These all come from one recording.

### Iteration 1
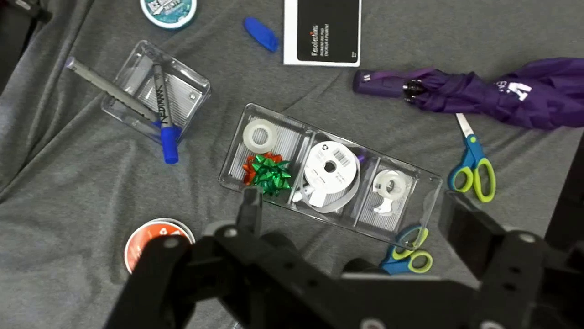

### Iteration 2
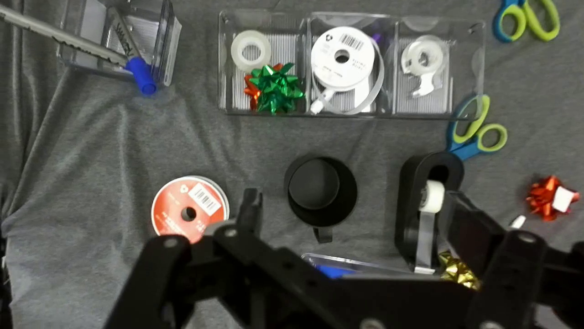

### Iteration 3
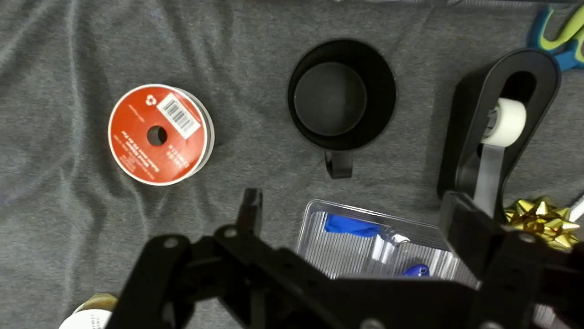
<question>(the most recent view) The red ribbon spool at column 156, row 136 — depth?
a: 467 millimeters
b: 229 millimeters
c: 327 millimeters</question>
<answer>c</answer>
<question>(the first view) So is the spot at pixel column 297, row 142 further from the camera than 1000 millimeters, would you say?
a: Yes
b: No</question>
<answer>b</answer>
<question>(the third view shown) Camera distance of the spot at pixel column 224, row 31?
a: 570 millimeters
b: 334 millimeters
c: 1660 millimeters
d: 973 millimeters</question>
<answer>b</answer>
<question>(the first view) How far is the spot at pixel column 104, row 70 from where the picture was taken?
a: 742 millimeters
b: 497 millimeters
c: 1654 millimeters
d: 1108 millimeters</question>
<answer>b</answer>
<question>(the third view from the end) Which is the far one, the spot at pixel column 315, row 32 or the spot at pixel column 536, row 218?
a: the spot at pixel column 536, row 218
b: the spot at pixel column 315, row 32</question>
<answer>a</answer>
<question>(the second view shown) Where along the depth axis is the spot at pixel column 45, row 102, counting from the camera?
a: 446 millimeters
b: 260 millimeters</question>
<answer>a</answer>
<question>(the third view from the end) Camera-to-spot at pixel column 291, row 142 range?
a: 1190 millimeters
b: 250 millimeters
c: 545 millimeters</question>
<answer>c</answer>
